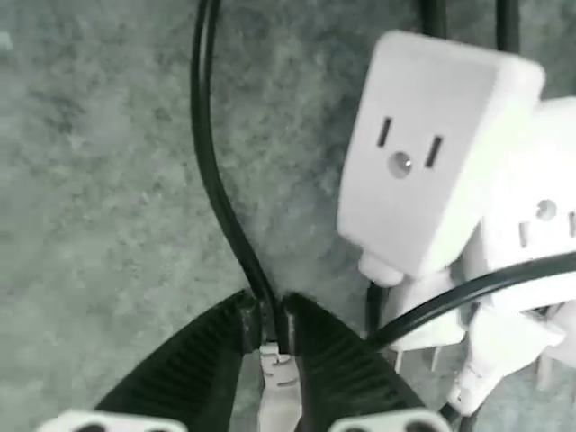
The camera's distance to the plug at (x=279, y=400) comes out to 0.132 metres.
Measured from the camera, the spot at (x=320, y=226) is 0.125 metres away.
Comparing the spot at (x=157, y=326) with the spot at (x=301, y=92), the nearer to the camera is the spot at (x=301, y=92).
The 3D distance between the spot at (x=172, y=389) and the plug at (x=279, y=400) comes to 0.059 metres.
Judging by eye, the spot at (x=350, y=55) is 0.104 metres from the camera.
